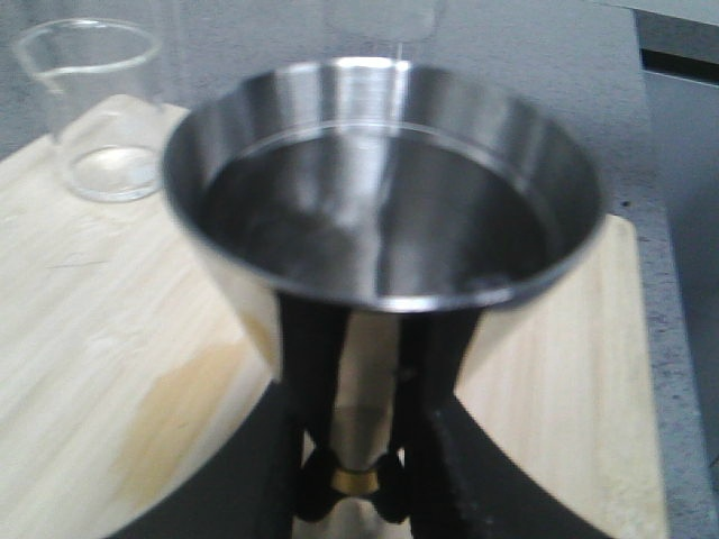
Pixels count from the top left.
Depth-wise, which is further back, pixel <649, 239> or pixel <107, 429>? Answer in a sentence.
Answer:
Measured from the camera, the farther of pixel <649, 239> and pixel <107, 429> is pixel <649, 239>.
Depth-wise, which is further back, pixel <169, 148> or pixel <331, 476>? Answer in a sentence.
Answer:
Measured from the camera, the farther of pixel <169, 148> and pixel <331, 476> is pixel <331, 476>.
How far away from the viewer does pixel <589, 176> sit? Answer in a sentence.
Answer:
The camera is separated from pixel <589, 176> by 8.4 centimeters.
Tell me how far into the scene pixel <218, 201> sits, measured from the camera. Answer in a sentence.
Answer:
Pixel <218, 201> lies at roughly 9.3 centimeters from the camera.
